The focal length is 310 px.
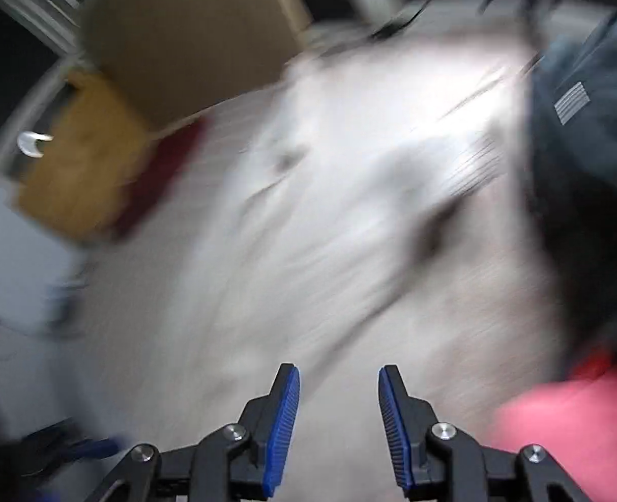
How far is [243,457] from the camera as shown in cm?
6.7

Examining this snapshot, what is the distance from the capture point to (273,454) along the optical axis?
0.069 metres

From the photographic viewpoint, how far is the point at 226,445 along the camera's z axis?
0.067 m

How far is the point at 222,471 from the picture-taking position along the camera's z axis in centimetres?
5.8

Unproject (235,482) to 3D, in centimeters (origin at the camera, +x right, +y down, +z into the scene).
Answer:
(-1.9, 5.5, 5.9)

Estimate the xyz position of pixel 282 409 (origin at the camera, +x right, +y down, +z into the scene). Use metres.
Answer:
(-0.009, 0.049, 0.089)

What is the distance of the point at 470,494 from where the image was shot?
4.5 centimetres

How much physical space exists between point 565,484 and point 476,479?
2.6 centimetres

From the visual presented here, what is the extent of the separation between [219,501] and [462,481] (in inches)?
2.14

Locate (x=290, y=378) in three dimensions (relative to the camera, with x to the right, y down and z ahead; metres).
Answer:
(-0.007, 0.046, 0.107)

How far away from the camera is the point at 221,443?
0.224 ft

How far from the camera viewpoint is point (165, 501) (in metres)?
0.058

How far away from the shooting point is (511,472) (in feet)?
0.172

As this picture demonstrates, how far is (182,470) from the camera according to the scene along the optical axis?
63mm
